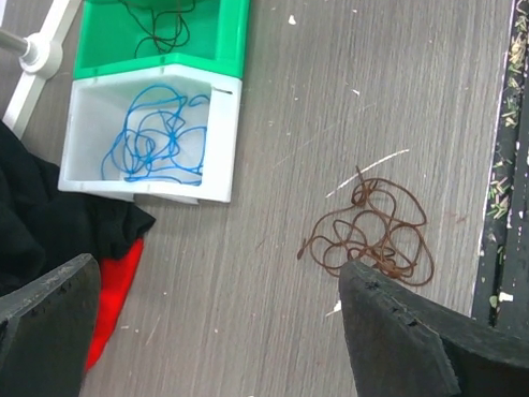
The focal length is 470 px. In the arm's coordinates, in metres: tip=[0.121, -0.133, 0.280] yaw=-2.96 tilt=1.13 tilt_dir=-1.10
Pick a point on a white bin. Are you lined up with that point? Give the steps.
White bin: at (103, 94)
Spot straight below the gripper: (393, 282)
Error right in the image ≈ -0.274 m
Error up in the image ≈ 0.200 m
Image right, in the arm's axes = (cos(yaw), sin(yaw)) = (cos(-2.96), sin(-2.96)) = (-0.984, -0.181)
Image up, in the arm's axes = (-sin(yaw), cos(yaw)) = (0.181, -0.984)
Move = error right · image right + error up · image up = -0.274 · (-0.984, -0.181) + 0.200 · (0.181, -0.984) = (0.306, -0.147) m
New position = tip + move = (0.121, -0.133) + (0.306, -0.147) = (0.427, -0.280) m
Distance to move = √(0.306² + (-0.147)²) = 0.339 m
Lined up (within 0.02 m)? 0.339 ≥ 0.02, so no
